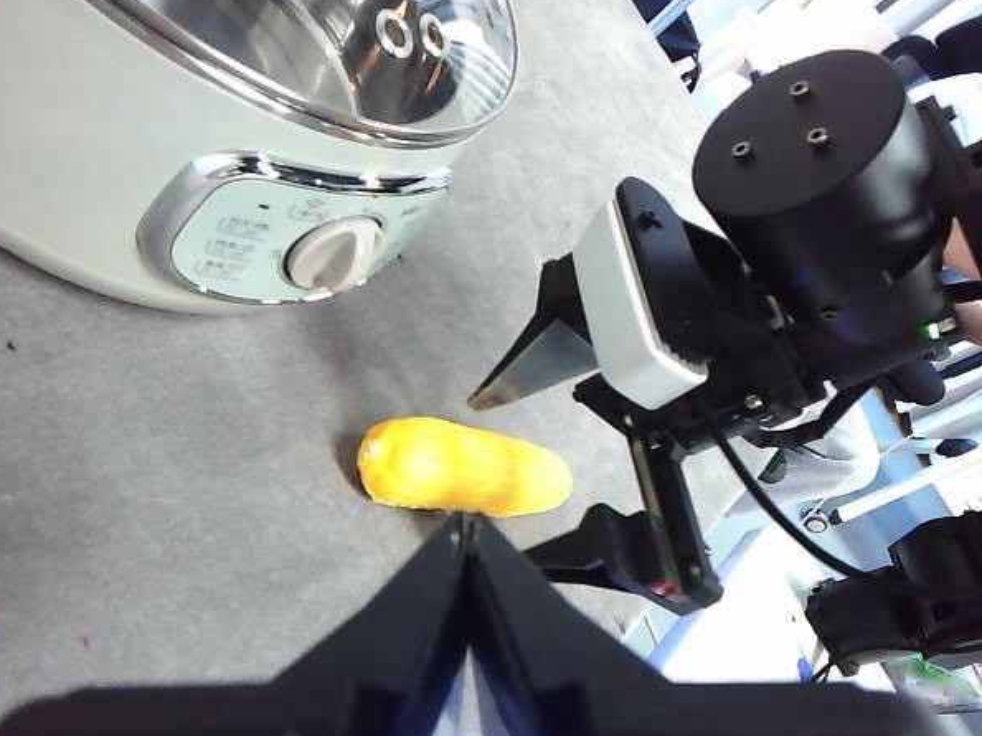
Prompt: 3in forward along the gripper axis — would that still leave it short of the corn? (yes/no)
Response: Yes

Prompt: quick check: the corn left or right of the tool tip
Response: left

